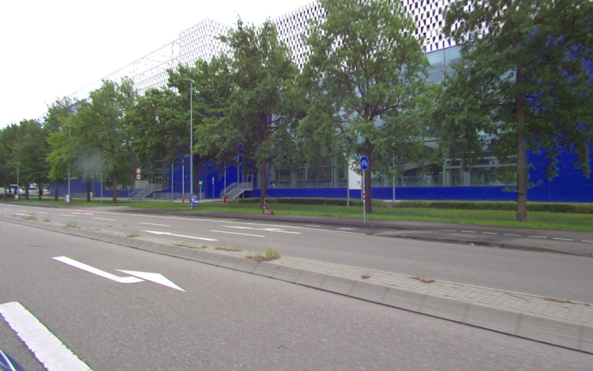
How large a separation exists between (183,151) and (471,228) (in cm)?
2965

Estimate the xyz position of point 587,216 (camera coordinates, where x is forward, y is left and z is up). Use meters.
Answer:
(19.83, -15.78, -1.63)

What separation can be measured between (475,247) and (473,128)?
1007 centimetres

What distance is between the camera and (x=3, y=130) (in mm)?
78864

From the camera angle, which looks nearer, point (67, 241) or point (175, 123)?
point (67, 241)

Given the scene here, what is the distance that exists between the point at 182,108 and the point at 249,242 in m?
28.4

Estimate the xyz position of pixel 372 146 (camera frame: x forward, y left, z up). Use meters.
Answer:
(23.04, -4.69, 2.33)

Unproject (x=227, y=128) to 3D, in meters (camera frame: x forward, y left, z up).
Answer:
(28.24, 5.12, 4.14)

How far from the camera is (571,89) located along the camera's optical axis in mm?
15270

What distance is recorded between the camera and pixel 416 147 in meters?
25.2

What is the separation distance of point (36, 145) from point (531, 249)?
243 feet

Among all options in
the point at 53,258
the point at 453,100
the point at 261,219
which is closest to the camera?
the point at 53,258

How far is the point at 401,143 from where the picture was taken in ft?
82.6

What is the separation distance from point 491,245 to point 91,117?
47.7 meters

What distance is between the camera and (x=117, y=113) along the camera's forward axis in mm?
46904

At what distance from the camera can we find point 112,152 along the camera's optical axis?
5115cm

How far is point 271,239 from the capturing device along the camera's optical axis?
1163 cm

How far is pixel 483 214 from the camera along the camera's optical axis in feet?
74.9

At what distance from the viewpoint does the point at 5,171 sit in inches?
3043

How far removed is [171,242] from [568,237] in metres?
12.0

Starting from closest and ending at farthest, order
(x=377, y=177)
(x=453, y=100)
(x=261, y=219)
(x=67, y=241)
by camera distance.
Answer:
(x=67, y=241) < (x=453, y=100) < (x=261, y=219) < (x=377, y=177)

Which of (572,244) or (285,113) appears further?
(285,113)

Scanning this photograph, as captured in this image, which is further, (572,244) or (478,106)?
(478,106)
